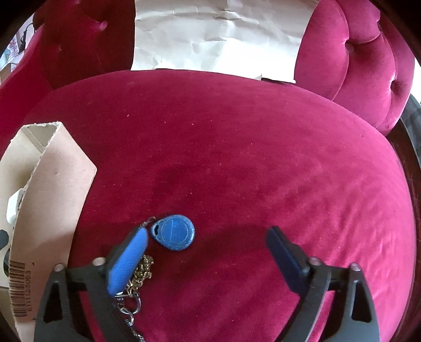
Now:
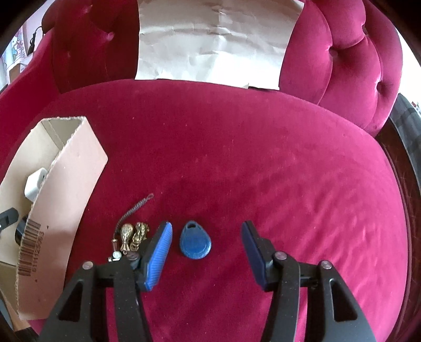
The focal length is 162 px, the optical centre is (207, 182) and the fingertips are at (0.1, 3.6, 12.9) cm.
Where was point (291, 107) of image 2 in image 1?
[309, 103]
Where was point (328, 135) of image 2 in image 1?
[348, 137]
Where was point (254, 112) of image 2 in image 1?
[270, 108]
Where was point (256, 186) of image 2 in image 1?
[282, 199]
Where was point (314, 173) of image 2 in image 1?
[339, 183]
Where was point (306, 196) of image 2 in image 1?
[333, 211]
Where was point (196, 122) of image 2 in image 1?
[203, 119]
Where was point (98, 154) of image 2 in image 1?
[82, 162]
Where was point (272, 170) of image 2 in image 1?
[298, 180]
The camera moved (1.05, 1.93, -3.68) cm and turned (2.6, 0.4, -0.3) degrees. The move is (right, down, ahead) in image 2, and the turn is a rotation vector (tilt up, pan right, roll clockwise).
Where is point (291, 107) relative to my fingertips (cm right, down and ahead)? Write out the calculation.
In image 1: (309, 103)
Lens distortion: too large to triangulate
Depth ≈ 24.2 cm
Right of the camera ≈ 15.2 cm
Down from the camera ≈ -13.6 cm
From the fingertips = (right, down, depth) − fingertips = (15.2, -13.6, 24.2) − (0.1, 3.6, 12.9) = (15.1, -17.2, 11.3) cm
Would the fingertips close on that exact spot? no
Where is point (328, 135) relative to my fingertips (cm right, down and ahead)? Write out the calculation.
In image 1: (348, 137)
Lens distortion: too large to triangulate
Depth ≈ 21.4 cm
Right of the camera ≈ 20.9 cm
Down from the camera ≈ -8.2 cm
From the fingertips = (right, down, depth) − fingertips = (20.9, -8.2, 21.4) − (0.1, 3.6, 12.9) = (20.8, -11.8, 8.5) cm
Would the fingertips close on that exact spot? no
